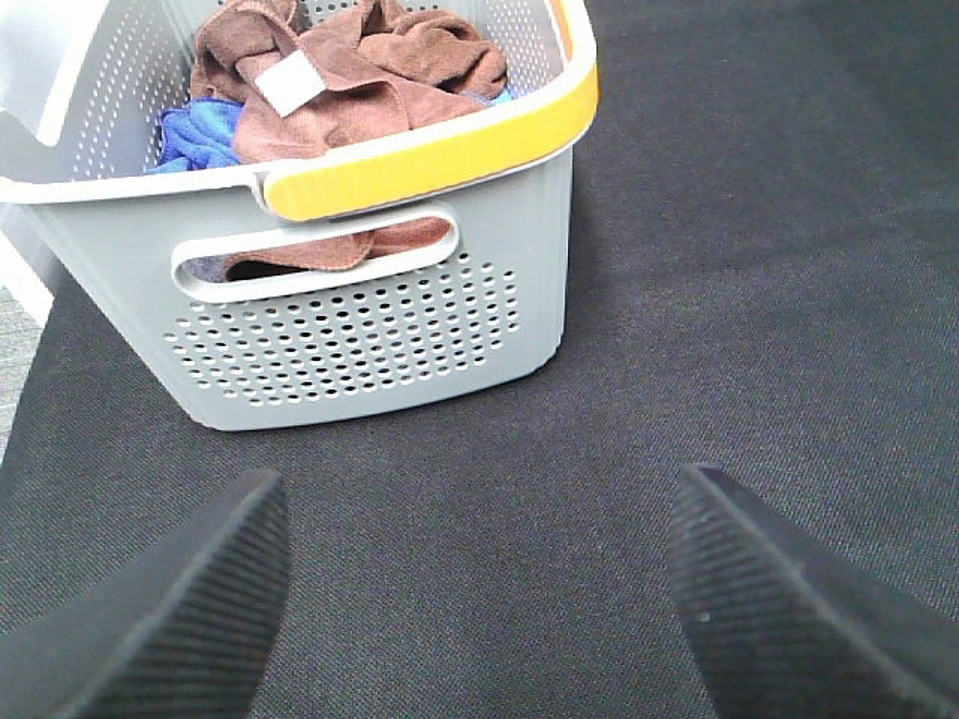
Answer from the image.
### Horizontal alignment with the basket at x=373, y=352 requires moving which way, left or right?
Left

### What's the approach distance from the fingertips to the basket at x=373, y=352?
~0.252 m

